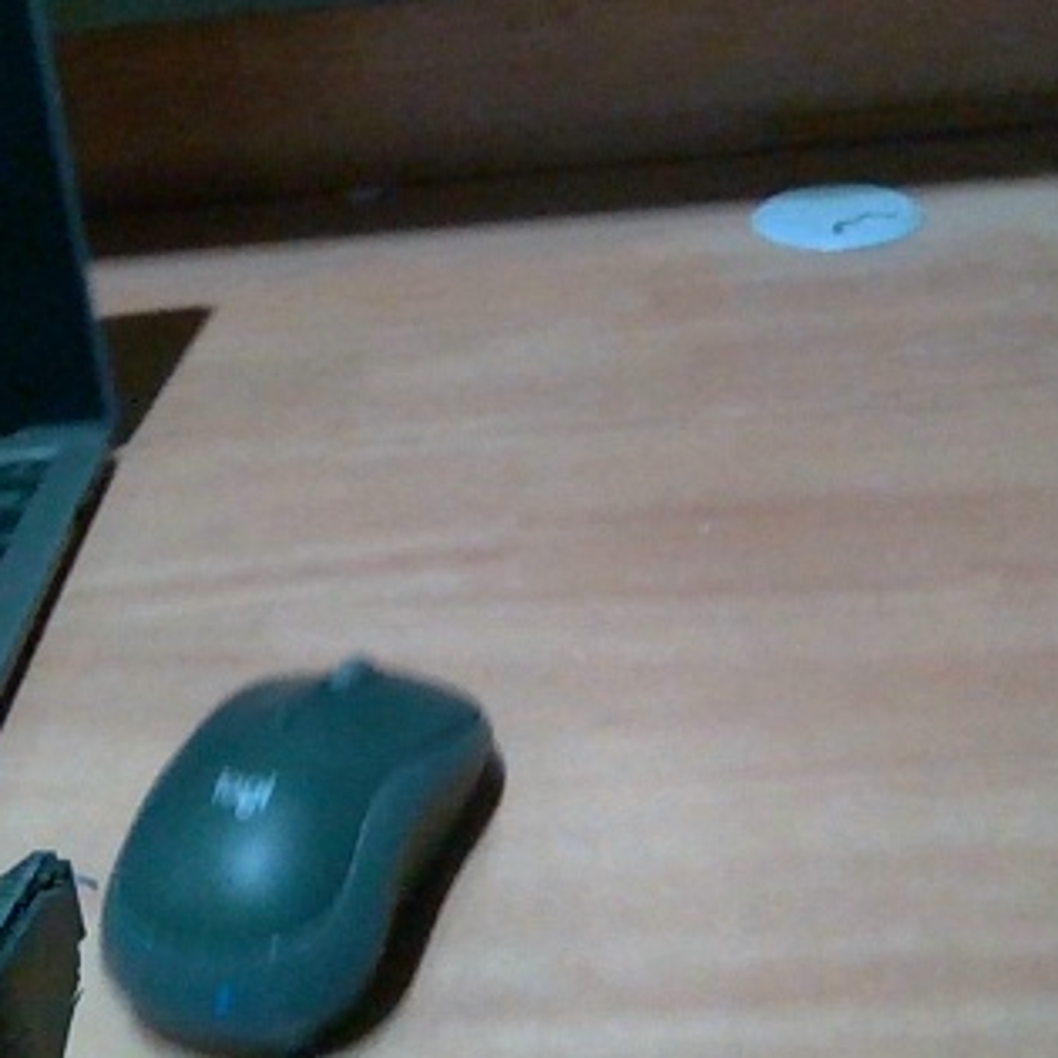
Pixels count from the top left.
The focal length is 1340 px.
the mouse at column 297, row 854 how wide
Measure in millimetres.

52 millimetres

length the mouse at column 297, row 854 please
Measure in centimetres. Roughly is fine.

8 centimetres

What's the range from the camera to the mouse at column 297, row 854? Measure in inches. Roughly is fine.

9 inches

